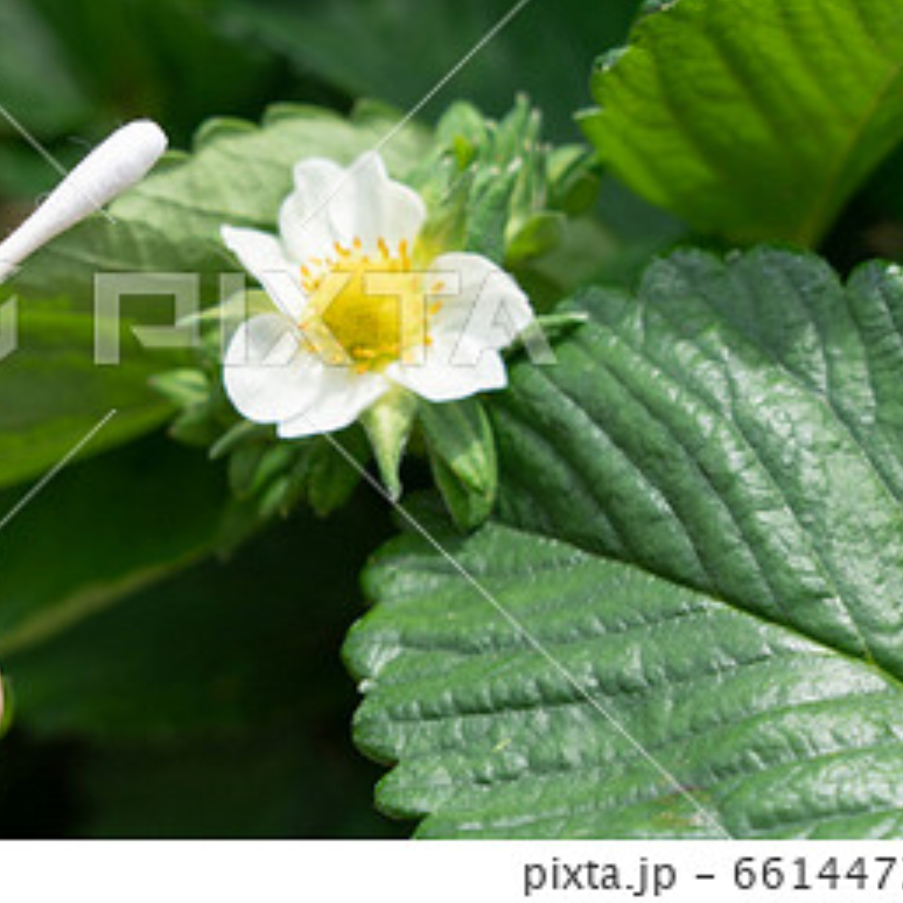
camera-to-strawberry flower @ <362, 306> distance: 27.6 centimeters
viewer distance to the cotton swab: 26.2 centimeters
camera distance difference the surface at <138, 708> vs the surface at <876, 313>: 6.9 centimeters
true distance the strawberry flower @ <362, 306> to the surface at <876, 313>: 5.1 centimeters
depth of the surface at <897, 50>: 27.3 centimeters
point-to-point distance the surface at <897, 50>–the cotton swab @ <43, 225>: 8.7 centimeters
